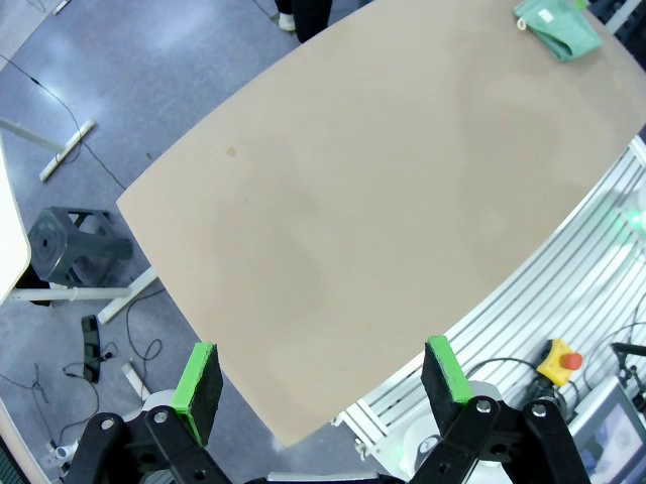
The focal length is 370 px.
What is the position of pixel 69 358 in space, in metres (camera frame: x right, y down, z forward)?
(-1.409, 0.615, 1.629)

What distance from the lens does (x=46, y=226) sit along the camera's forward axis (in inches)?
49.35

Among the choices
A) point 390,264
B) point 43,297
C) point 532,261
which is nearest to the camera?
point 390,264

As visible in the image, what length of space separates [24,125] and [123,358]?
1.805 m

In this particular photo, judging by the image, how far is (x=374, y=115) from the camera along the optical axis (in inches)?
25.08

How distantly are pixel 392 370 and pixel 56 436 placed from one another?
2255 mm

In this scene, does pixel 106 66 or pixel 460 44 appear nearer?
pixel 460 44

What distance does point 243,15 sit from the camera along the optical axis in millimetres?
1697

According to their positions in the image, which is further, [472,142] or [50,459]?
[50,459]

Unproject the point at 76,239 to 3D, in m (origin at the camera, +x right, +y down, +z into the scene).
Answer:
(-1.018, -0.036, 1.277)

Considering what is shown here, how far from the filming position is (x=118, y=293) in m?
1.477

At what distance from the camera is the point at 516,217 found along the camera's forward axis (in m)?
0.589

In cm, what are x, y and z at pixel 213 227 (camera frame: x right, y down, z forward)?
(-19.9, -3.8, 64.9)

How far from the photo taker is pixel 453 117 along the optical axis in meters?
0.620

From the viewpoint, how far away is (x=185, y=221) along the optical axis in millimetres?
657

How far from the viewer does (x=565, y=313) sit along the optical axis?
687 millimetres

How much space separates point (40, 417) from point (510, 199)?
2.633 meters

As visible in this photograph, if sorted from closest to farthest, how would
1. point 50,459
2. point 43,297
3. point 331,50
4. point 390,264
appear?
point 390,264
point 331,50
point 43,297
point 50,459

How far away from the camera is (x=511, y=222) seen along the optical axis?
0.589 m

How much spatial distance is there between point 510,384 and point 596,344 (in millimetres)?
246

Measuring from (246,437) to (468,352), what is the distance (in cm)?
121.0

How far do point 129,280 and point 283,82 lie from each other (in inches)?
54.76

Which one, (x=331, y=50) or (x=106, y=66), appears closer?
(x=331, y=50)
